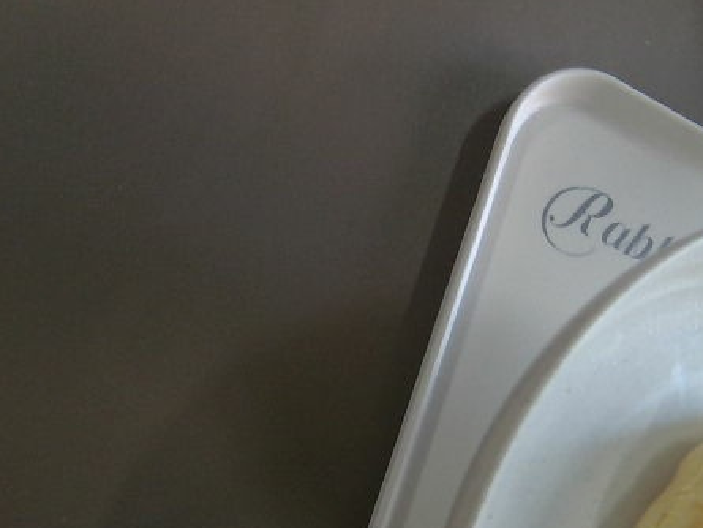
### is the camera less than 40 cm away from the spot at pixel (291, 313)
yes

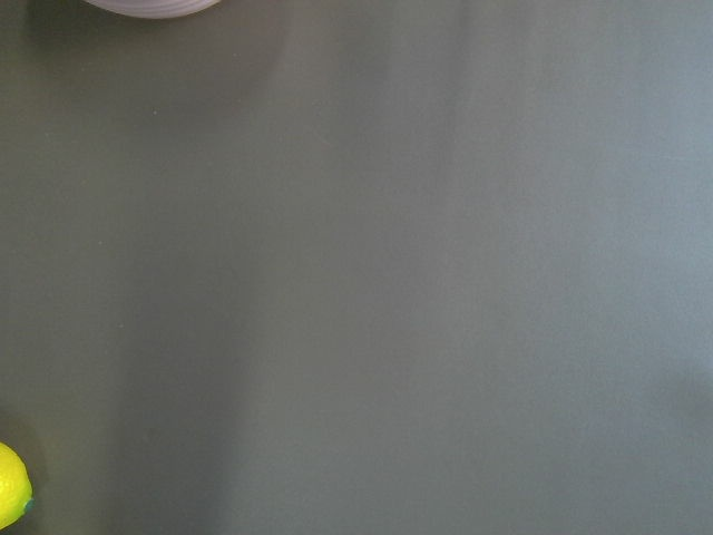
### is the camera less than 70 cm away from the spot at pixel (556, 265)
yes

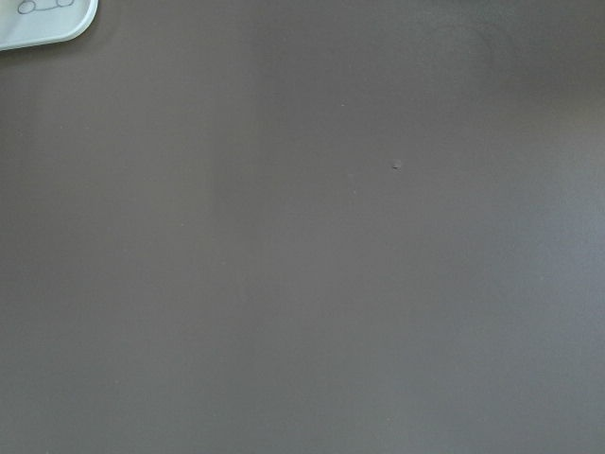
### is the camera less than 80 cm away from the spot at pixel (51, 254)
yes

